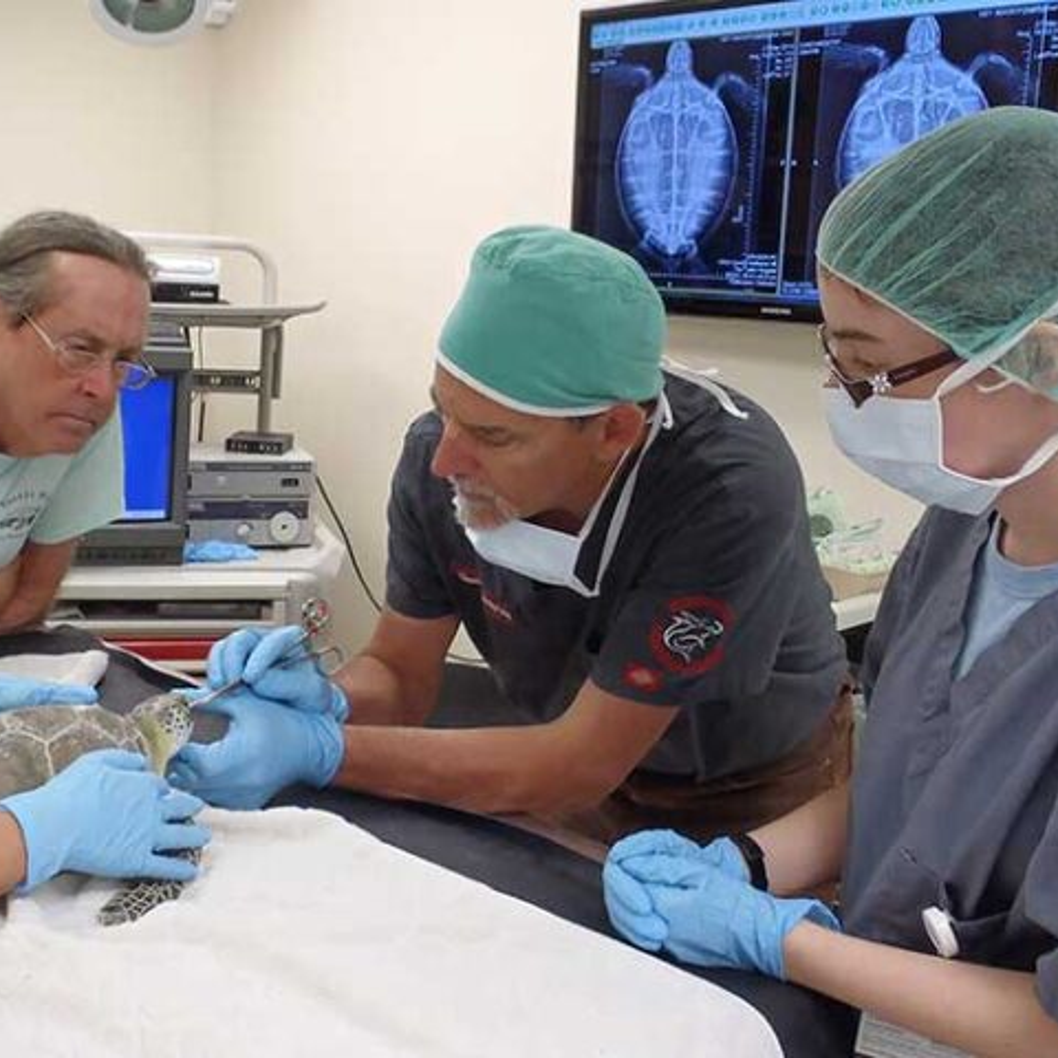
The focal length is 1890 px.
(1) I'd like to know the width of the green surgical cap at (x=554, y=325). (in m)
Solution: around 0.194 meters
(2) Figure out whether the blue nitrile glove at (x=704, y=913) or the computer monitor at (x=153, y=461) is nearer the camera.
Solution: the blue nitrile glove
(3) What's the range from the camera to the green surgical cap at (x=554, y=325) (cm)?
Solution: around 172.2 centimeters
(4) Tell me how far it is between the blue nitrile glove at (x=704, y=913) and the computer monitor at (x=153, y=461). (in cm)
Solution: around 156.3 centimeters
